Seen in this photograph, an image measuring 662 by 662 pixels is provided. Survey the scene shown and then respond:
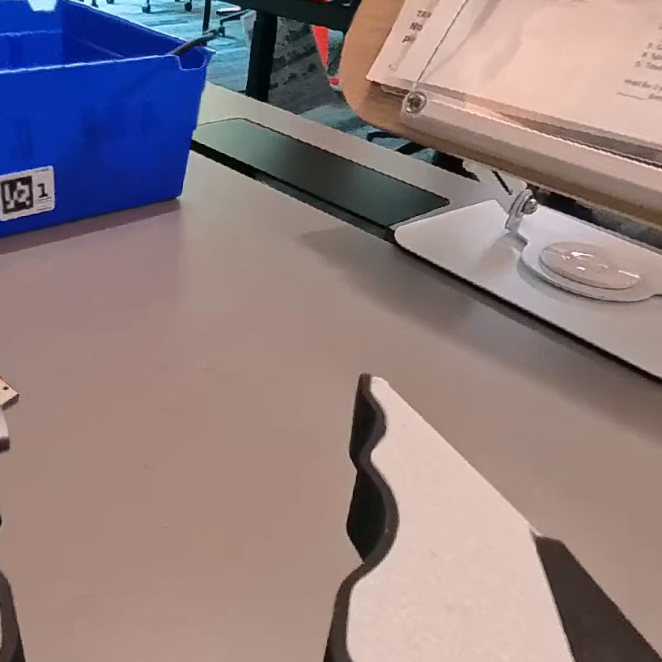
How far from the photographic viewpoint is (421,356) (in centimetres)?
38.9

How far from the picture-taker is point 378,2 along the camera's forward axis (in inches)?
17.55

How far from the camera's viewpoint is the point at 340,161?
2.120 feet

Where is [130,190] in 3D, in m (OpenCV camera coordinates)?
(-0.150, -0.100, 0.473)

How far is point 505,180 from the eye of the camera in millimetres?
522

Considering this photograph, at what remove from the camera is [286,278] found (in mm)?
438

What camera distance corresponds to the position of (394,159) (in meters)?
0.678

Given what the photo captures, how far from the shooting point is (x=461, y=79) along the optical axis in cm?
40.3

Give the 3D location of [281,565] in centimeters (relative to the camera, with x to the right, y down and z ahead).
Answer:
(-2.0, 9.0, 24.0)

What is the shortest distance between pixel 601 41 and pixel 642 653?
1.185 feet

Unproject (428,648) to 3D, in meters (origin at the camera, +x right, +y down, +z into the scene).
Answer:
(0.010, 0.036, 0.073)

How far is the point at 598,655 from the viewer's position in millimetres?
77

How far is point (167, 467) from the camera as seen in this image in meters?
0.269
